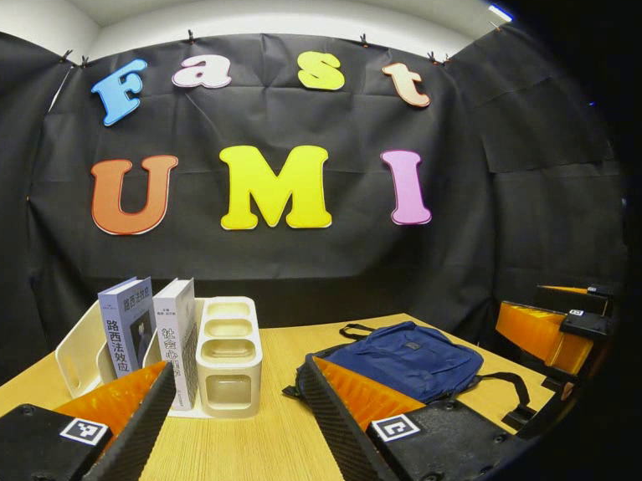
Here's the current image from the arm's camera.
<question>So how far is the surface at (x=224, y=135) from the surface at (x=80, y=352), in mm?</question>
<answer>798 mm.</answer>
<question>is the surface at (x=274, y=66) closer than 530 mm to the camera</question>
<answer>No.</answer>
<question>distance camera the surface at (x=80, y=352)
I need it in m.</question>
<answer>0.294 m.</answer>
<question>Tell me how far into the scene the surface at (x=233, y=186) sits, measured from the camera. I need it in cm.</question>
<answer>76.9 cm.</answer>
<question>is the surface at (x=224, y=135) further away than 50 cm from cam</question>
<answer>Yes.</answer>
